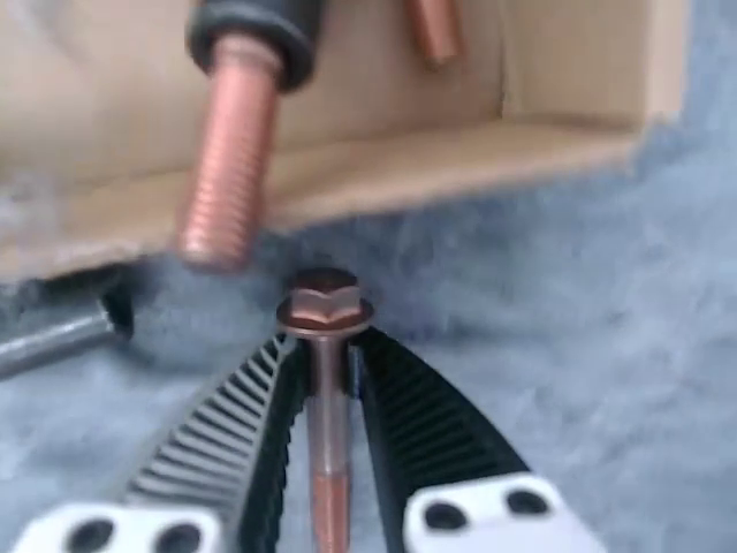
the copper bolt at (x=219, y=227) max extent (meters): 0.031
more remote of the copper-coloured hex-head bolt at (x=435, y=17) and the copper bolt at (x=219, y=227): copper-coloured hex-head bolt
